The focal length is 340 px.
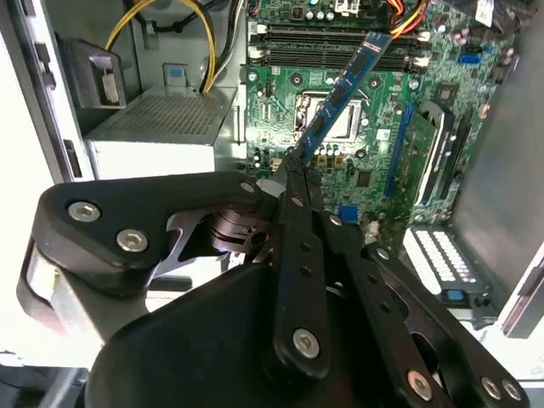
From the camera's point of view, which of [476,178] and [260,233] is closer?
[260,233]

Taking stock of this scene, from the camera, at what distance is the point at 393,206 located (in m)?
0.361

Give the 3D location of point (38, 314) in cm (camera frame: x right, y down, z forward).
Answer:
(-5.7, 2.8, 8.2)

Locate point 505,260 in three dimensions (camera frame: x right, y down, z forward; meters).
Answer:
(0.220, 0.055, 0.312)

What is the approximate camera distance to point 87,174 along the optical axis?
0.706 feet

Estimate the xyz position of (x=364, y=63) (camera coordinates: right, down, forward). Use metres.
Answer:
(0.047, -0.069, 0.167)

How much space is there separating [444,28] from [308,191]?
0.801 ft

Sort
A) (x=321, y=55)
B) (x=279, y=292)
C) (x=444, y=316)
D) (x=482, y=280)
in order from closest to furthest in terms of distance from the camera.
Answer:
(x=279, y=292), (x=444, y=316), (x=321, y=55), (x=482, y=280)

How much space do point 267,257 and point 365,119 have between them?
0.919 feet

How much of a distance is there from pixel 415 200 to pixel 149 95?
264mm

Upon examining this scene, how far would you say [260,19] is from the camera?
298 mm

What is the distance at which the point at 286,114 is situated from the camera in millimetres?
343

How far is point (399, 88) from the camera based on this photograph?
0.326m

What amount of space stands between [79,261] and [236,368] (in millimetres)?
38

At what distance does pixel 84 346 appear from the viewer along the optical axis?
2.65 inches

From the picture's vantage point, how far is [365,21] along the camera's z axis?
11.34 inches

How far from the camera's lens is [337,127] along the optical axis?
34.4 centimetres

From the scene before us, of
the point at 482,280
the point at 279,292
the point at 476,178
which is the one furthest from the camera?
the point at 476,178

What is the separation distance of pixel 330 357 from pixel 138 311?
0.132ft

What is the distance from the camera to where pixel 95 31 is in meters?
0.249

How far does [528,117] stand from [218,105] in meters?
0.267

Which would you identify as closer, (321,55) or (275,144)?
(321,55)
